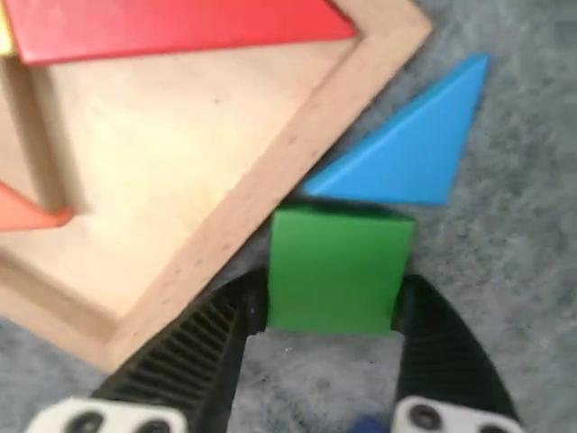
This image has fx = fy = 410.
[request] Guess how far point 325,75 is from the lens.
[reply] It's 95 millimeters away.
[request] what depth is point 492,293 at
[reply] Around 123 millimeters.
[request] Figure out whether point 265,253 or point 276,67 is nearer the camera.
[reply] Should be point 276,67.
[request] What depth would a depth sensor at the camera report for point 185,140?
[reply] Its depth is about 101 millimeters.
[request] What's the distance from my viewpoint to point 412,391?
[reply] Approximately 79 millimeters.
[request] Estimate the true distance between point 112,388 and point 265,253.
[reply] Roughly 51 millimeters.
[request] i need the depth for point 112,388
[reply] About 78 millimeters.
